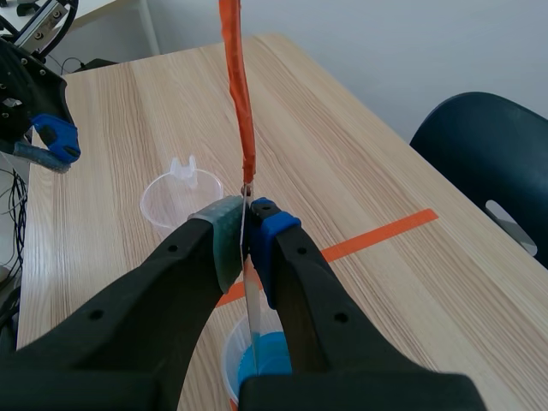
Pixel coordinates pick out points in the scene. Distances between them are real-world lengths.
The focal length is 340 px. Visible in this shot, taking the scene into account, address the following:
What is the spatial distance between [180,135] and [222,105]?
4.41 inches

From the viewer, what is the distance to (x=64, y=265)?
43.1 centimetres

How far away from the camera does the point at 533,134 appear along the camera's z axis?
19.18 inches

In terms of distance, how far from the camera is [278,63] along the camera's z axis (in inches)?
29.96

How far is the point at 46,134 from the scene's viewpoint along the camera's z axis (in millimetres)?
214

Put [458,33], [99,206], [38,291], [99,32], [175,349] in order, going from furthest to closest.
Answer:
[99,32], [458,33], [99,206], [38,291], [175,349]

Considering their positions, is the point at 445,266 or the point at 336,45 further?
the point at 336,45

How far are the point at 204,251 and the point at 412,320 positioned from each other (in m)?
0.346

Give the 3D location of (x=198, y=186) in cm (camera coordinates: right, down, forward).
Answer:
(-10.3, -2.2, 42.7)

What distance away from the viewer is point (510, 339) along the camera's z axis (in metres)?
0.355

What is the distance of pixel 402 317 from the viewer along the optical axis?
37.5 cm

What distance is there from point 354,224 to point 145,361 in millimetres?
413

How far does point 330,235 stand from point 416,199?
145mm

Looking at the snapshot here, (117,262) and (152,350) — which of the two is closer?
(152,350)

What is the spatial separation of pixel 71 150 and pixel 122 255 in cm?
25.0

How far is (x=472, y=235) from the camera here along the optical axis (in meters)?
0.443

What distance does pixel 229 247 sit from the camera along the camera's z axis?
0.112 m

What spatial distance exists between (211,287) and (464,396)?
0.075m

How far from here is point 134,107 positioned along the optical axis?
66.3 cm

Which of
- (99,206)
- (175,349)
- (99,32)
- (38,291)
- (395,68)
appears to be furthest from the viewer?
(99,32)

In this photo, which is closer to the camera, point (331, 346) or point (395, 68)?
point (331, 346)

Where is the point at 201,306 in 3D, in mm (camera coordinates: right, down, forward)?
(-23, 30, 98)

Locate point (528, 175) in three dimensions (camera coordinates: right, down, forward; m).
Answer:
(0.368, -0.042, 0.488)
